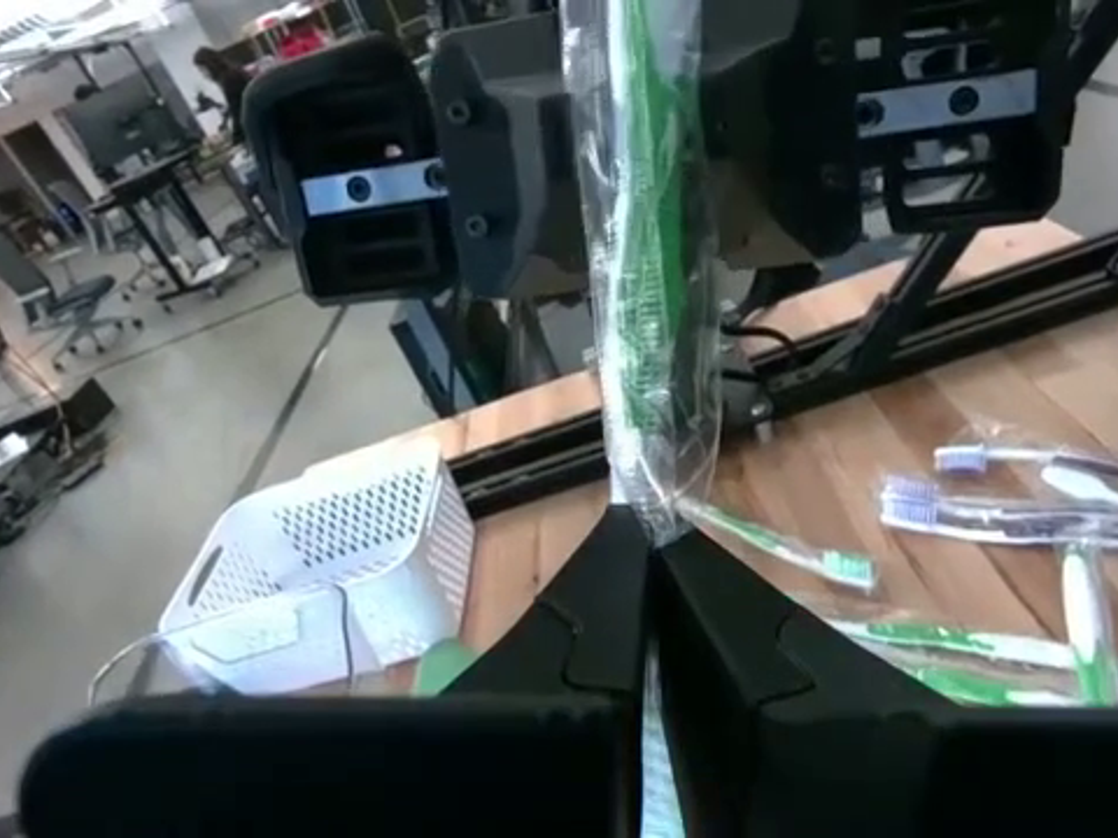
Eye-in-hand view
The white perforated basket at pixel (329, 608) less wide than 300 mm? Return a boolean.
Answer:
true
